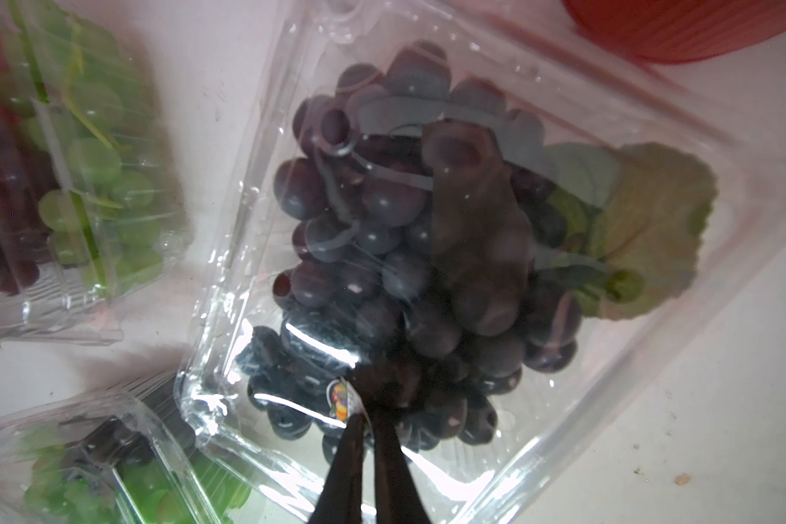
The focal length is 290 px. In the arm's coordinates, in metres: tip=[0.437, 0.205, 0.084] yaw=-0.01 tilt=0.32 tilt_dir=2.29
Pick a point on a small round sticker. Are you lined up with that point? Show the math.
Small round sticker: pixel (341, 398)
Going straight down, the gripper lands at: (401, 328)
Error right in the image: about -0.011 m
Error up in the image: about 0.008 m (measured parallel to the ground, though from here the point appears below the landing spot)
Image right, in the arm's axes = (cos(yaw), sin(yaw)) = (cos(-0.01), sin(-0.01)) = (1.000, -0.010)
Image up, in the arm's axes = (-sin(yaw), cos(yaw)) = (0.010, 1.000)
Move = error right * image right + error up * image up = -0.011 * (1.000, -0.010) + 0.008 * (0.010, 1.000) = (-0.011, 0.008) m
New position = tip + move = (0.437, 0.205) + (-0.011, 0.008) = (0.426, 0.213) m
Distance to move = sqrt((-0.011)^2 + 0.008^2) = 0.014 m
Lined up (within 0.02 m)? 0.014 < 0.02, so yes
